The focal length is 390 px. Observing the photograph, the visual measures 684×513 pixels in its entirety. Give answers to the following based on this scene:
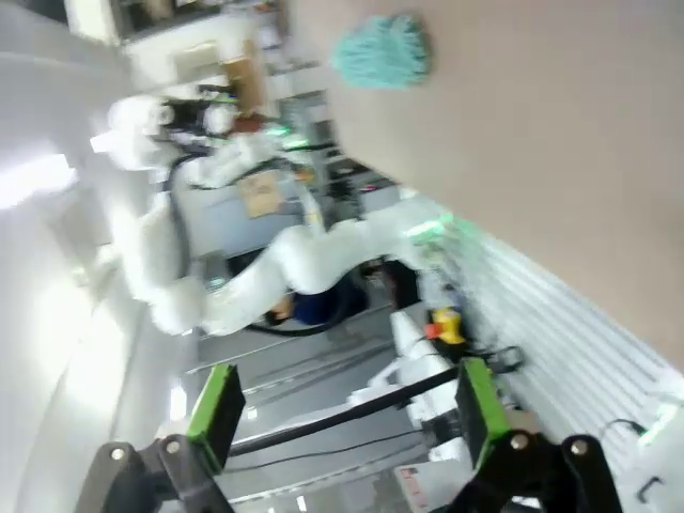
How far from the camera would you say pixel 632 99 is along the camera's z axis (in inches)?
8.22

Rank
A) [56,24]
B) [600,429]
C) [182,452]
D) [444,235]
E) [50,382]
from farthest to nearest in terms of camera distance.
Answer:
[56,24] → [50,382] → [444,235] → [600,429] → [182,452]

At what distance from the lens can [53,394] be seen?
1.779 meters

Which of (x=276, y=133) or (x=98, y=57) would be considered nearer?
(x=276, y=133)

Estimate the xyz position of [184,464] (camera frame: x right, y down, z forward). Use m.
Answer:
(-0.043, 0.055, 0.090)

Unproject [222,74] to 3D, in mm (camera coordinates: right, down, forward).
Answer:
(-722, -1142, 2068)

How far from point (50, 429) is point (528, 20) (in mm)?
2577

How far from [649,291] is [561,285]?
327 mm

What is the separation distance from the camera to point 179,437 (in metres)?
0.101

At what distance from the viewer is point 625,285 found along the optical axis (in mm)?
278

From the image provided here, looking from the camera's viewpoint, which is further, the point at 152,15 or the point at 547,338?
the point at 152,15

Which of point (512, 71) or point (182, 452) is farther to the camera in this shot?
point (512, 71)

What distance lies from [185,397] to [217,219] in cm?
216.2

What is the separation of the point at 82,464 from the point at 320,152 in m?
2.464

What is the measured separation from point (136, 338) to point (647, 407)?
141.88 inches

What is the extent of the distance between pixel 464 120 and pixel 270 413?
3.775 metres

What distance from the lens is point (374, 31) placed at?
470 millimetres

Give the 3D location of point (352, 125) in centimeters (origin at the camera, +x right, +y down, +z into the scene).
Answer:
(2.3, -32.5, 87.3)

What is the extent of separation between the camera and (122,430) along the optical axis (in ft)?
7.765

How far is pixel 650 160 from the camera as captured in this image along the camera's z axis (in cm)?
21.4

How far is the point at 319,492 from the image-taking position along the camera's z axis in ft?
10.048

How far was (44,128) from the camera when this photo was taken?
7.793 feet

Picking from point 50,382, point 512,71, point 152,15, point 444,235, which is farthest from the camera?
point 152,15
